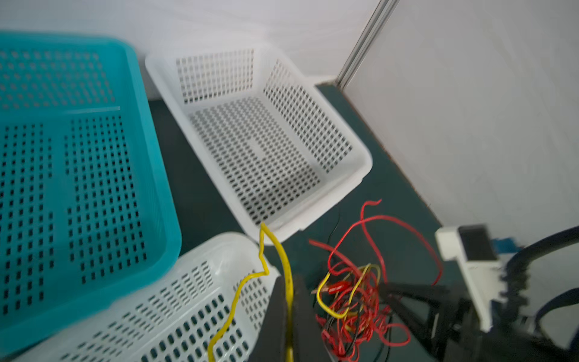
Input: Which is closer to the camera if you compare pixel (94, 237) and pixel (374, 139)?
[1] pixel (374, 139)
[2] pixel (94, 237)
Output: 2
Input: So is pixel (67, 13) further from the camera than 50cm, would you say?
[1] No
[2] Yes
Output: 1
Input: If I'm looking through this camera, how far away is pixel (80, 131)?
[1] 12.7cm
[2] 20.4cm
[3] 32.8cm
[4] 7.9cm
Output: 3
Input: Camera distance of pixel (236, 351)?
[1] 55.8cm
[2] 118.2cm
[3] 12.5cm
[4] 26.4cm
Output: 4
